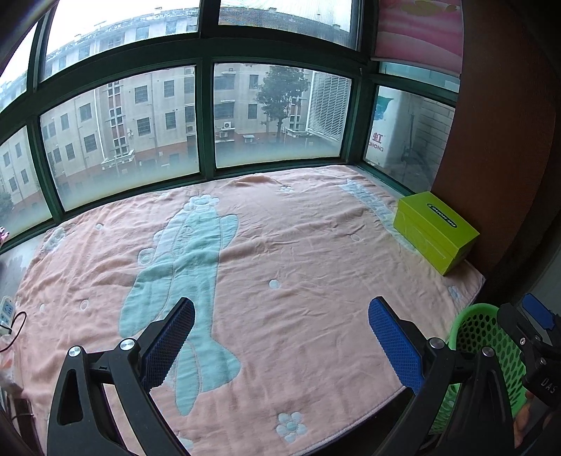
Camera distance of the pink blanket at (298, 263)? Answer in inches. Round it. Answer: approx. 16 inches
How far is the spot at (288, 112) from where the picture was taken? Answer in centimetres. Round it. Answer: approx. 69 centimetres
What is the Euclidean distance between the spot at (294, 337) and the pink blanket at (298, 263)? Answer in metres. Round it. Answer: approx. 0.16 metres
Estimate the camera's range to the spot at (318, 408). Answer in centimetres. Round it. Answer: approx. 21 centimetres
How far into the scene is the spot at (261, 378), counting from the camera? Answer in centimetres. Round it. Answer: approx. 24 centimetres
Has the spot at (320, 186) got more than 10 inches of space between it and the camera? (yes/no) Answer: yes
